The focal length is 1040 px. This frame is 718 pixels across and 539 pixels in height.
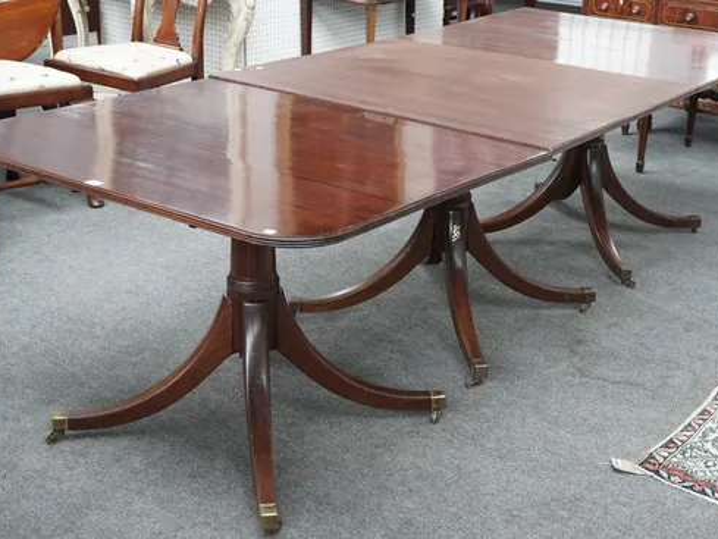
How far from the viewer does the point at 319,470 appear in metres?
2.25

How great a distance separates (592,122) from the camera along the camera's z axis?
2.35 m

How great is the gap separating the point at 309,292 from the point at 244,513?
109cm

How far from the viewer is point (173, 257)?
3.34 meters

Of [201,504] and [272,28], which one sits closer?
[201,504]

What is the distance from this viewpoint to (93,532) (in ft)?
6.67

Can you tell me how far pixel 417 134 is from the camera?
224 centimetres

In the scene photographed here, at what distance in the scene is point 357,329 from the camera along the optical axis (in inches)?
114

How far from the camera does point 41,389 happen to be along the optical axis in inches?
101

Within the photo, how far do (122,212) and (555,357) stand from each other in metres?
1.74

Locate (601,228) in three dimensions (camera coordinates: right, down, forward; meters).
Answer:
(0.77, -0.13, 3.32)

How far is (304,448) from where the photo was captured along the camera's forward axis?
233 centimetres

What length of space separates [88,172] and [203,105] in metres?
0.57

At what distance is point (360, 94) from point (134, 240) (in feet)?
4.09

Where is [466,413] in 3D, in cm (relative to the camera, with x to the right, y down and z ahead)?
(26, 34, 248)

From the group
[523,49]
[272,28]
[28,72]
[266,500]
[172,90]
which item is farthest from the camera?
[272,28]

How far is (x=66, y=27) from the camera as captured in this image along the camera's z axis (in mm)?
6723

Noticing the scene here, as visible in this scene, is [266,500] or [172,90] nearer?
[266,500]

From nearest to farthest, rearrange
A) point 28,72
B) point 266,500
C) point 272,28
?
point 266,500 → point 28,72 → point 272,28

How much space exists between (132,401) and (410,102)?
0.95 m

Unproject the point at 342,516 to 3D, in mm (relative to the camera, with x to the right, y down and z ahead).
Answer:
(-32, 495, 2095)

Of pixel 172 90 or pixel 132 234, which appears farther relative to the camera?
pixel 132 234

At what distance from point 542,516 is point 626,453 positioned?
1.08ft
